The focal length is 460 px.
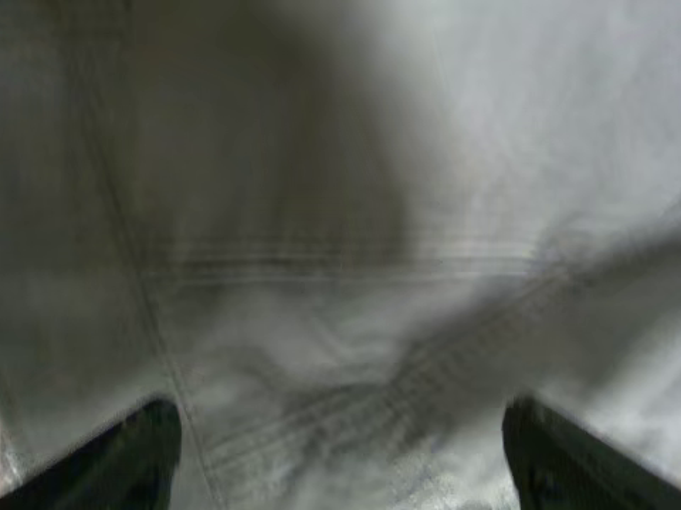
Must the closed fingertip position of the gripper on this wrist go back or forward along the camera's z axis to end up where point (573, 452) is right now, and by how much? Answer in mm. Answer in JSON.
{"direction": "back", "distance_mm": 22}

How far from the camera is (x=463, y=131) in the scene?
0.183 metres

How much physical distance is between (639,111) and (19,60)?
0.249m

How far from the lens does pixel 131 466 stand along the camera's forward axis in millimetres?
79

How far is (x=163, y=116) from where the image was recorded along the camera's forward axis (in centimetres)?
14.1

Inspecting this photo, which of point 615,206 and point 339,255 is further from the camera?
point 615,206

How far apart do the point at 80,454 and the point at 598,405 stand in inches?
8.90

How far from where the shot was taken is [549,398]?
20.8cm

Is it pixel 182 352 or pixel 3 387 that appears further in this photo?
pixel 182 352

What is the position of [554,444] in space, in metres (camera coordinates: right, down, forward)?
(0.037, 0.033, 0.080)

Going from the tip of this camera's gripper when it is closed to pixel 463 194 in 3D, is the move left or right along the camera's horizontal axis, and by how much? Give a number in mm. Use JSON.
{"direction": "right", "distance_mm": 50}

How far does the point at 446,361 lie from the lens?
187 millimetres

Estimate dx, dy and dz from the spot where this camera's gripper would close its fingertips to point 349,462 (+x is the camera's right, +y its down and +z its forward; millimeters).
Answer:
(4, 45, 79)

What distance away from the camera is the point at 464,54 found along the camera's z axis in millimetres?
181

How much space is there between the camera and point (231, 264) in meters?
0.153

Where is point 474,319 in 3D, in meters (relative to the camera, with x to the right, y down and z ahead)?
(0.056, 0.027, 0.191)

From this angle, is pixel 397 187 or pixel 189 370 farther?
pixel 397 187

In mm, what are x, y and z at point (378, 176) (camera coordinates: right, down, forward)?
(14, -29, 170)

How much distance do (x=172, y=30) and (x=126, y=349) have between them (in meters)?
0.099

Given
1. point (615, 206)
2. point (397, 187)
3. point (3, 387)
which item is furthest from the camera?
point (615, 206)

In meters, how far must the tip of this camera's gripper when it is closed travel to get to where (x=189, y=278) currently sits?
0.076

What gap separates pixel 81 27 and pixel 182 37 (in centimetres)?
3.1

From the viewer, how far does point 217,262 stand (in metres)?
0.151

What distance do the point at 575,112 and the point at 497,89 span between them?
45 millimetres

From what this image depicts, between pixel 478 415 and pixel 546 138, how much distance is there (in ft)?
0.406

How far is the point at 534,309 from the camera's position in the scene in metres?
0.203

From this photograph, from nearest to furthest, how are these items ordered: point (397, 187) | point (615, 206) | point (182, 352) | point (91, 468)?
point (91, 468)
point (182, 352)
point (397, 187)
point (615, 206)
